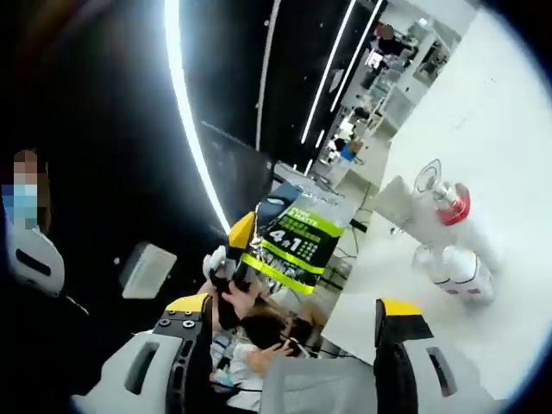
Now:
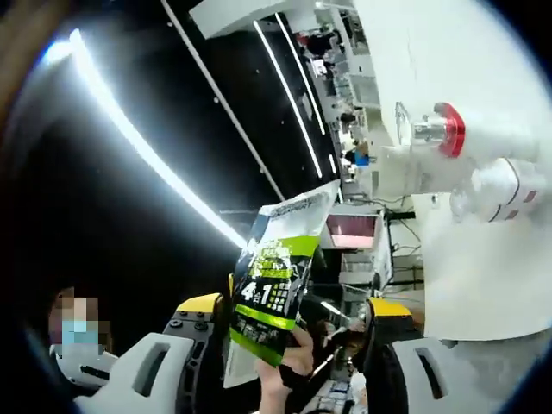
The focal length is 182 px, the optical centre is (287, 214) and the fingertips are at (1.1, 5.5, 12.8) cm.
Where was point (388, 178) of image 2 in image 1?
[383, 200]
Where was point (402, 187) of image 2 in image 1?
[388, 213]
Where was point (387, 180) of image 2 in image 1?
[383, 200]
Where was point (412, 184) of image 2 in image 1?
[398, 216]
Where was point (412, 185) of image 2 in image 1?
[397, 217]
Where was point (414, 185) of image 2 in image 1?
[399, 218]
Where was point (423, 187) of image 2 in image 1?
[403, 224]
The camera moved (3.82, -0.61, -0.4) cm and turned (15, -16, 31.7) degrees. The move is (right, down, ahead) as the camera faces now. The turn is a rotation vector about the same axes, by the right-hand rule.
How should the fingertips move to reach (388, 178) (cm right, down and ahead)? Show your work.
Same point in image 1: (383, 200)
Lens distortion: noticeable, but triangulation still works here
With the camera's turn undone = (383, 200) rotated by (-15, 16, -31.7) degrees = (441, 175)
Parallax in x = 441 - 388 = 53 px
Pixels from centre = 441 - 287 = 154 px
Depth = (focal length × move right - pixels from centre × move ahead) / parallax = (182 × 3.82 - 154 × (-0.4)) / 53 = (695.24 - (-61.6)) / 53 = 756.84 / 53 = 14.3 cm
Right of the camera ≈ 9.0 cm
Down from the camera ≈ -3.2 cm
Offset = (right, down, depth) - fingertips = (9.0, -3.2, 14.3) - (1.1, 5.5, 12.8) = (7.9, -8.7, 1.5) cm
Would the fingertips close on that exact spot? no
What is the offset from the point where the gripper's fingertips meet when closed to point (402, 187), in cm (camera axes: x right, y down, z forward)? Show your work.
Same point in image 1: (388, 213)
Lens distortion: too large to triangulate
Estimated depth ≈ 14.9 cm
Right of the camera ≈ 11.0 cm
Down from the camera ≈ -2.6 cm
Offset = (right, down, depth) - fingertips = (11.0, -2.6, 14.9) - (1.1, 5.5, 12.8) = (9.9, -8.1, 2.1) cm
Would the fingertips close on that exact spot? no
